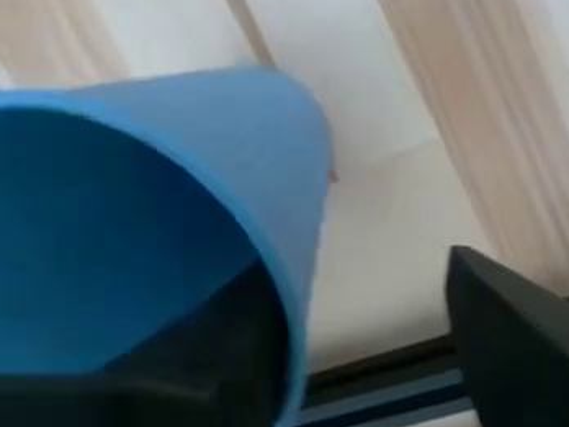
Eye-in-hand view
Relative to the camera, the blue cup located at <85, 224> sits at a depth of 13.4 centimetres.
In this image, the blue cup located at <85, 224> sits on the gripper's left.
